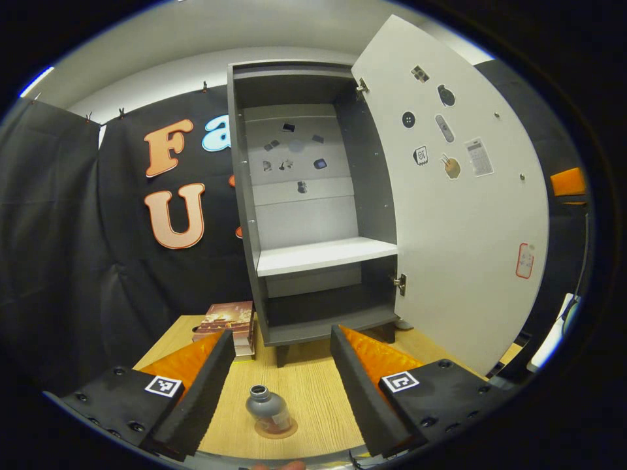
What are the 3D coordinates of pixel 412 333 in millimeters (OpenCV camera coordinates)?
(334, 348, 550)

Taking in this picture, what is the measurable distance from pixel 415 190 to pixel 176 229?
92.4 centimetres

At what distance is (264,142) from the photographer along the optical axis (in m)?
0.679

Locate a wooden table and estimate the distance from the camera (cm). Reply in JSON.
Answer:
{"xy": [317, 385], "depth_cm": 39.2}

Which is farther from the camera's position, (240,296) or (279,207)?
(240,296)

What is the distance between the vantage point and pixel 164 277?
80.0cm

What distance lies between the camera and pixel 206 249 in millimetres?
827

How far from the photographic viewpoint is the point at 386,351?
0.103 metres

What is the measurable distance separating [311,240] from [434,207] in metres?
0.466

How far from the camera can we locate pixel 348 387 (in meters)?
0.087

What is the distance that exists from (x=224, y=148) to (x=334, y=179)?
53.4 centimetres

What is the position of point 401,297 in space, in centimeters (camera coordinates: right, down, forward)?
(22.6, 17.1, 46.8)

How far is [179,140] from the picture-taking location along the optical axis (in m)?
0.763

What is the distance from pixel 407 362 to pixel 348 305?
0.523m

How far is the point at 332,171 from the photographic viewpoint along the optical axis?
2.421ft

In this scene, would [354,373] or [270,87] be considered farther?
[270,87]

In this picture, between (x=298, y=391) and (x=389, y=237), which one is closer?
(x=298, y=391)

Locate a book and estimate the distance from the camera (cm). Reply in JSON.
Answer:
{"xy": [229, 321], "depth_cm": 56.0}

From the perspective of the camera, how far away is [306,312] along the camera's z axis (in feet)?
1.864
